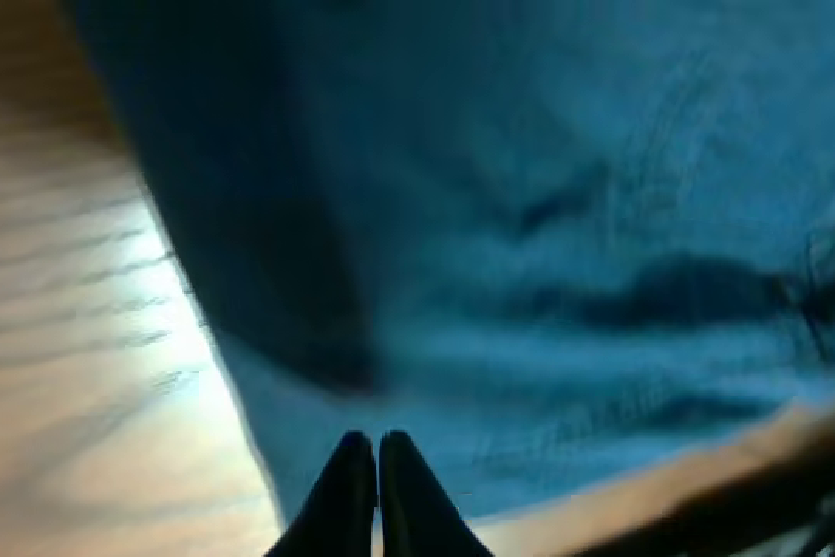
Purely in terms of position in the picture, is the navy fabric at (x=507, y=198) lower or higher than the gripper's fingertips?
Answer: In the picture, the navy fabric at (x=507, y=198) appears higher than the gripper's fingertips.
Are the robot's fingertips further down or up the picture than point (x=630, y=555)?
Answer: The robot's fingertips are further up in the picture.
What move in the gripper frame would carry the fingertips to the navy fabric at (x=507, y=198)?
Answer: You'd move 3.6 centimetres right, 3.2 centimetres up and 6.1 centimetres forward.
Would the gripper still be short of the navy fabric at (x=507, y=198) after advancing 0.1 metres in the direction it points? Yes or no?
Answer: no
